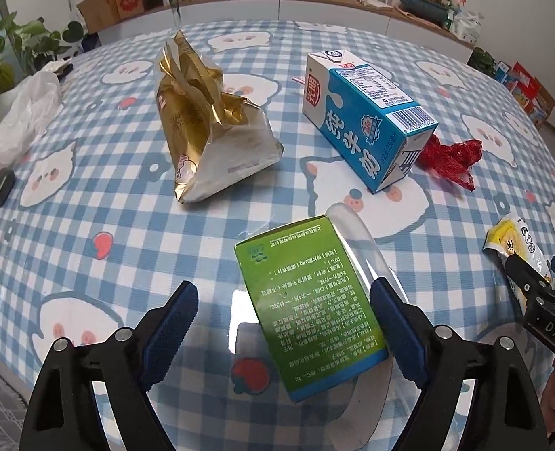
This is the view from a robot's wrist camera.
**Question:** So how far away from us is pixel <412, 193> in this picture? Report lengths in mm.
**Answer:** 183 mm.

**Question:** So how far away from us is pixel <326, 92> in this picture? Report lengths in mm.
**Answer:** 172 mm.

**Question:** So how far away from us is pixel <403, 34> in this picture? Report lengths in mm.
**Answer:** 908 mm.

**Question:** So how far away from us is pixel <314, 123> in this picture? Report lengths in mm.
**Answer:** 211 mm.

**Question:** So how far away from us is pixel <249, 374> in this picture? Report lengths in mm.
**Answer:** 127 mm.

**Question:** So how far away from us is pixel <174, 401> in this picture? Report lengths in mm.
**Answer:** 116 mm.

